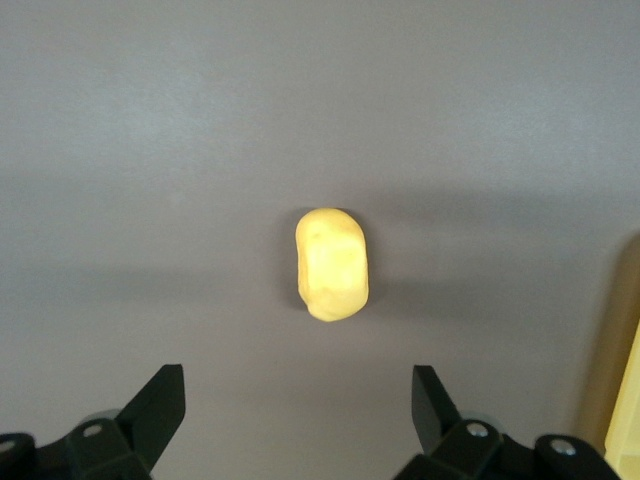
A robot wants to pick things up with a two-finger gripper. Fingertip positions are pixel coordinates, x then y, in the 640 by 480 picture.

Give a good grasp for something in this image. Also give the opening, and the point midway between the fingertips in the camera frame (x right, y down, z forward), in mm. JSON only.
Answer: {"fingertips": [[287, 262], [377, 257]], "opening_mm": 74, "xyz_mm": [8, 13, 318]}

